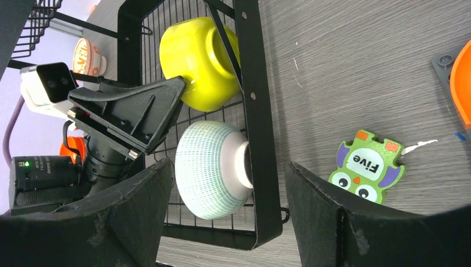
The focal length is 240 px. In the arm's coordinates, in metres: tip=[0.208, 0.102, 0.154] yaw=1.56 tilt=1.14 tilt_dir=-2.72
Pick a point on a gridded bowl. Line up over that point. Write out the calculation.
Gridded bowl: at (213, 182)
Where the gripper would land: (319, 163)
Error right in the picture ≈ -0.060 m
Error up in the picture ≈ -0.016 m
Picture right, in the arm's axes = (cos(yaw), sin(yaw)) = (cos(1.56), sin(1.56)) = (0.011, 1.000)
Picture up, in the arm's axes = (-sin(yaw), cos(yaw)) = (-1.000, 0.011)
Move = error right × picture right + error up × picture up = -0.060 × (0.011, 1.000) + (-0.016) × (-1.000, 0.011) = (0.015, -0.060) m
Target = tip + move = (0.208, 0.102) + (0.015, -0.060) = (0.223, 0.042) m
Length of the move = √(0.015² + (-0.060)²) = 0.062 m
Lined up to begin with (within 0.02 m)? 0.062 ≥ 0.02, so no
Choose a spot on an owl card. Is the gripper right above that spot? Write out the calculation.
Owl card: at (368, 172)
Where the gripper would land: (319, 163)
Error right in the picture ≈ 0.050 m
Error up in the picture ≈ -0.007 m
Picture right, in the arm's axes = (cos(yaw), sin(yaw)) = (cos(1.56), sin(1.56)) = (0.011, 1.000)
Picture up, in the arm's axes = (-sin(yaw), cos(yaw)) = (-1.000, 0.011)
Move = error right × picture right + error up × picture up = 0.050 × (0.011, 1.000) + (-0.007) × (-1.000, 0.011) = (0.008, 0.050) m
Target = tip + move = (0.208, 0.102) + (0.008, 0.050) = (0.216, 0.152) m
Length of the move = √(0.008² + 0.050²) = 0.051 m
Lined up (within 0.02 m)? 0.051 ≥ 0.02, so no
